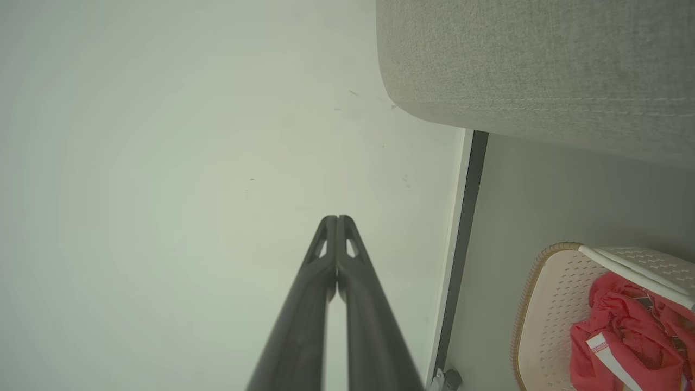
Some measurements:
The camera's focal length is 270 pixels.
Estimate the distance from the camera to the spot at pixel (272, 145). Use inches. Digits only. -> 24.2
What depth does the camera see the spot at pixel (411, 338) at, in inches? Digits only. -> 37.1
Is the spot at pixel (82, 288) in excess of 10 inches from the lens? -> yes
